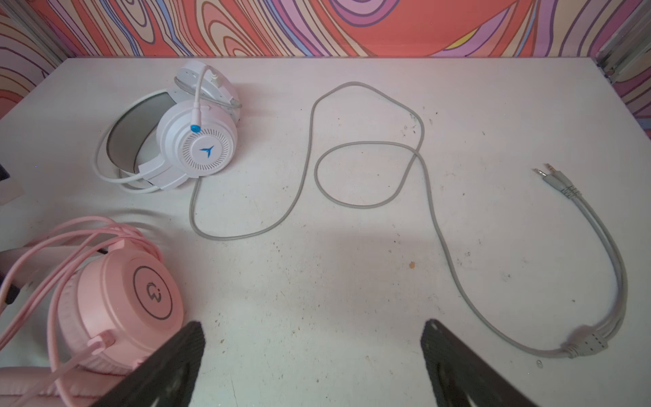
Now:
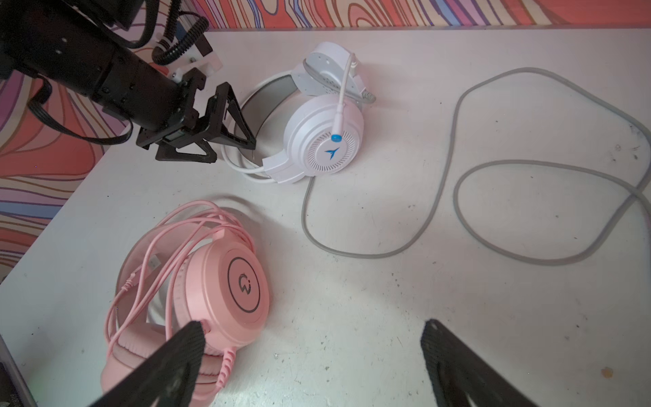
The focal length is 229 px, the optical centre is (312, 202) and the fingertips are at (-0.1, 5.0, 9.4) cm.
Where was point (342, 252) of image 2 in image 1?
[230, 237]
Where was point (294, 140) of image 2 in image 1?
[166, 141]
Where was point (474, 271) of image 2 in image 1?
[332, 224]
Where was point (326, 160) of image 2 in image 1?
[204, 158]
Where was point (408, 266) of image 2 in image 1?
[285, 233]
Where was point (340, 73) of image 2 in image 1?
[207, 85]
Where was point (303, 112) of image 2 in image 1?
[170, 114]
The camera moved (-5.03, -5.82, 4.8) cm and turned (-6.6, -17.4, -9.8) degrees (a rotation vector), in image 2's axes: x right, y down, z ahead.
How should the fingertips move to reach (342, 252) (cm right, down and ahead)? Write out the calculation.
Same point in image 1: (230, 237)
Lens distortion: small
With the camera's turn undone = (230, 237) rotated by (6.6, 17.4, 9.8) degrees = (301, 201)
Parallax in y = 201 - 252 = -51 px
Pixels from centre = 201 - 202 = -1 px
Depth = (focal length * move down - pixels from centre * move ahead) / parallax = (229 * (-5.82) - (-1) * 4.8) / (-51) = (-1332.78 - (-4.8)) / (-51) = -1327.98 / (-51) = 26.0 cm
Right of the camera: about 3.5 cm
Down from the camera: about 5.4 cm
From the fingertips = (right, down, depth) - fingertips = (3.5, 5.4, 26.0) - (-0.1, 5.0, 9.4) = (3.6, 0.4, 16.6) cm
Between the fingers? no
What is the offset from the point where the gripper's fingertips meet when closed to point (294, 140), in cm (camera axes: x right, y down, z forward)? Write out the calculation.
Same point in image 1: (166, 141)
Lens distortion: small
With the camera's turn undone = (166, 141) rotated by (6.6, 17.4, 9.8) degrees = (259, 105)
Parallax in x = 259 - 294 = -35 px
Pixels from centre = 259 - 312 = -53 px
Depth = (focal length * move right - pixels from centre * move ahead) / parallax = (229 * (-5.03) - (-53) * 4.8) / (-35) = (-1151.87 - (-254.4)) / (-35) = -897.47 / (-35) = 25.6 cm
Right of the camera: about -2.0 cm
Down from the camera: about -6.5 cm
From the fingertips = (right, down, depth) - fingertips = (-2.0, -6.5, 25.6) - (-0.1, 5.0, 9.4) = (-1.9, -11.5, 16.2) cm
Between the fingers? no
